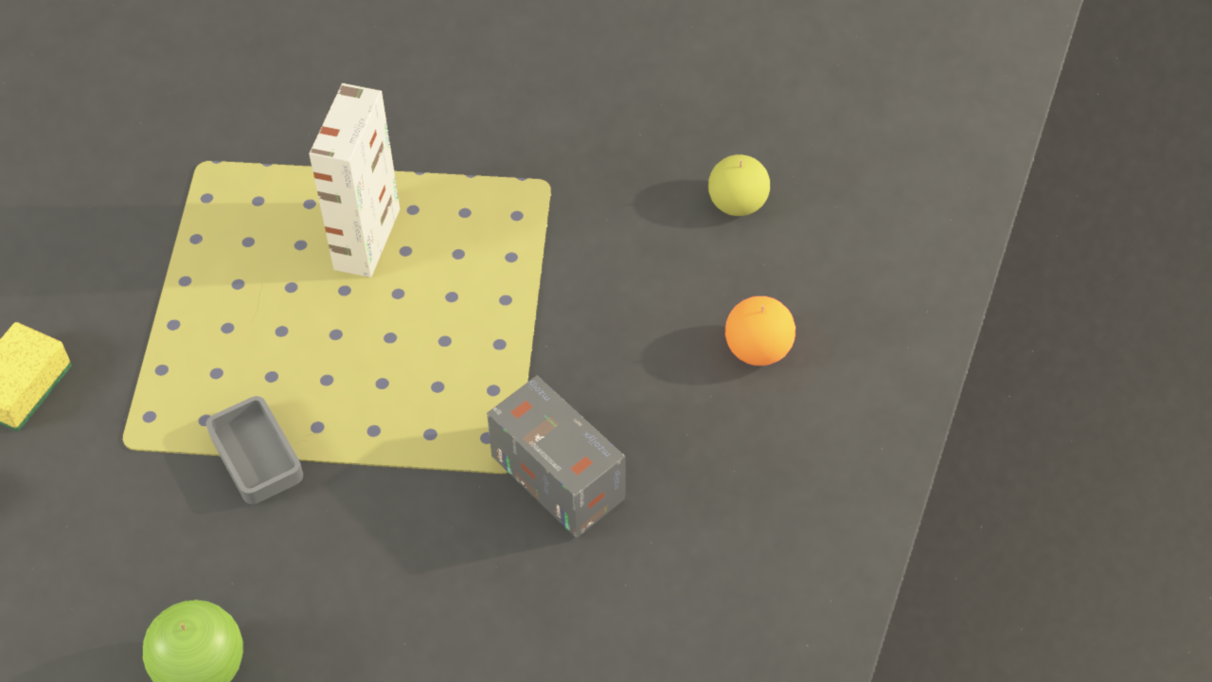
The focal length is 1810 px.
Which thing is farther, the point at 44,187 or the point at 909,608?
the point at 909,608

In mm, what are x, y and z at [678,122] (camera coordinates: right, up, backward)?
(77, 232, -1924)

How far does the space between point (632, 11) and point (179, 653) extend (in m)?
0.900

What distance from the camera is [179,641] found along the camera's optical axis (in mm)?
1497

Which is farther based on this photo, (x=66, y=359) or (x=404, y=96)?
(x=404, y=96)

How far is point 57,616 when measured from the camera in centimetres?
159.5

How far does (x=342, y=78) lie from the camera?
1963 millimetres

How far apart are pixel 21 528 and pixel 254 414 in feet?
0.762

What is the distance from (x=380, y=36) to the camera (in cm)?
199.9

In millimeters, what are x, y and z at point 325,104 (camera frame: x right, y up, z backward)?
(-301, 254, -1941)

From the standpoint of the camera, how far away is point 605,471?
1.586 meters

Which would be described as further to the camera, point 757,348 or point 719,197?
point 719,197

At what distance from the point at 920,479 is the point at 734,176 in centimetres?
36.2

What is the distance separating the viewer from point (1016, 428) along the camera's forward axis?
2.683 metres

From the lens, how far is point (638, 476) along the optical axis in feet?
5.490

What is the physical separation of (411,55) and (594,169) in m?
0.259

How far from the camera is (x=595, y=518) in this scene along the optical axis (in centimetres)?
163.5

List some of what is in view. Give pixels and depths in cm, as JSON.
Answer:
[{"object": "box", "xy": [355, 179], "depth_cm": 168.7}]
